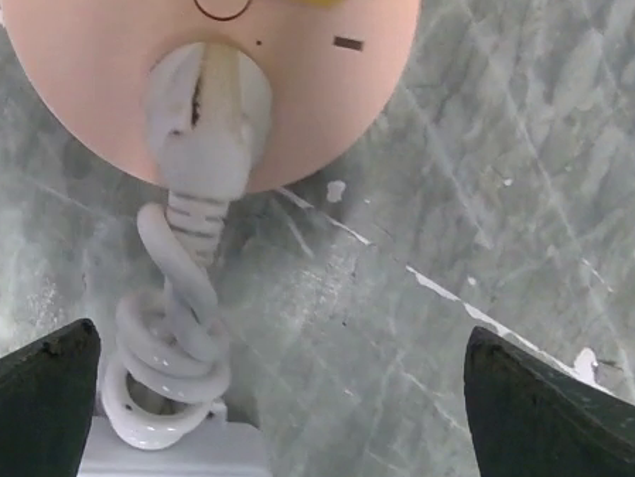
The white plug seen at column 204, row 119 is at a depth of 13.2 cm.
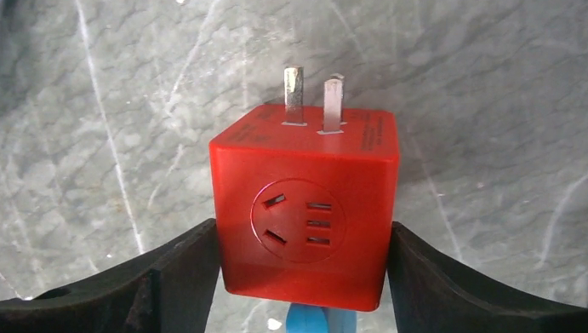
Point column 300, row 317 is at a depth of 14.3 cm.
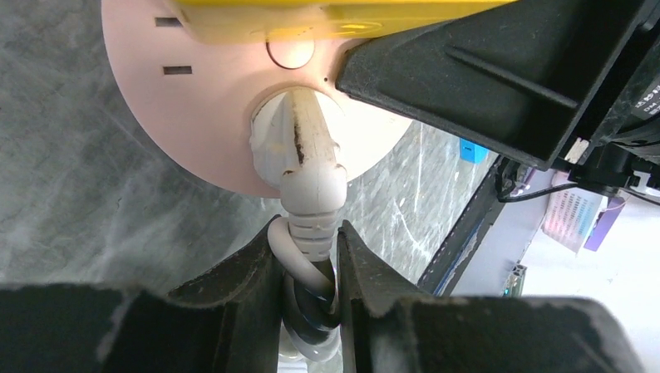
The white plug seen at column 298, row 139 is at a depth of 10.9 cm.
